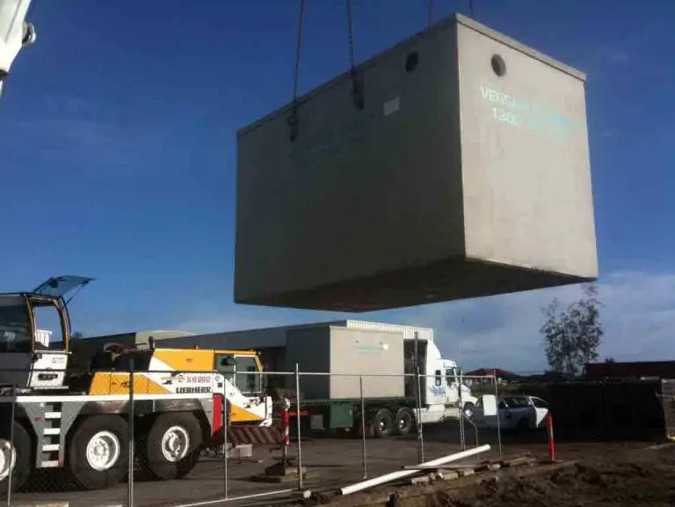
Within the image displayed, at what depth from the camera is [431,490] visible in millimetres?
10648

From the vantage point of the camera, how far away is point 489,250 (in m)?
4.51

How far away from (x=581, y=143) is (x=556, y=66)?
0.59 m

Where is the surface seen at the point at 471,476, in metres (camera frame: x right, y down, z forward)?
(2.17, 3.61, 11.68)

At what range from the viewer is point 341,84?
5.27 metres

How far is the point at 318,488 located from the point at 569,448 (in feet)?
29.6

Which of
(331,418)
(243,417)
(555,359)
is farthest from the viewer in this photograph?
(555,359)

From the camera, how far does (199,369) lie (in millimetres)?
14758

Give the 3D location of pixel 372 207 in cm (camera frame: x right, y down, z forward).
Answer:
(24, -31, 491)

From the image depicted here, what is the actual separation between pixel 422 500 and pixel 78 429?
5630 mm

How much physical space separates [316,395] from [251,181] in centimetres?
1700

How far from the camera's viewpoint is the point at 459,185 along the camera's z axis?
4.43m

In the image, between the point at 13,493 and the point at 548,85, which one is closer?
the point at 548,85

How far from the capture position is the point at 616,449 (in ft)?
57.0

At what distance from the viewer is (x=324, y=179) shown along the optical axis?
5246 mm

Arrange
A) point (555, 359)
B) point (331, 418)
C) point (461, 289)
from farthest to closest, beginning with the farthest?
1. point (555, 359)
2. point (331, 418)
3. point (461, 289)

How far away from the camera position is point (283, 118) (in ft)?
19.0

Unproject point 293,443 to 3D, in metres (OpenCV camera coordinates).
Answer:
(-1.25, 5.32, 20.22)

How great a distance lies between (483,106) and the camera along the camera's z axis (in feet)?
15.1

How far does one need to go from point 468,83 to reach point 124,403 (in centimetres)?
956

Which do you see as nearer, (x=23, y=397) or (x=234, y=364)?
(x=23, y=397)

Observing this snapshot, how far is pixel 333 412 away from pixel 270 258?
1656 cm
